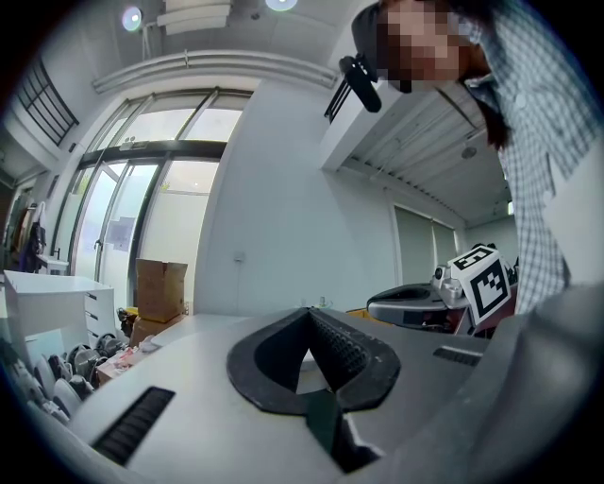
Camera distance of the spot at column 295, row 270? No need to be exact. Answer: 1.3 m
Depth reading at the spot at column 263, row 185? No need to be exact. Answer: 1.3 m
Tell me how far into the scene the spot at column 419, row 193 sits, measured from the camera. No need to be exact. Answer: 2.1 m
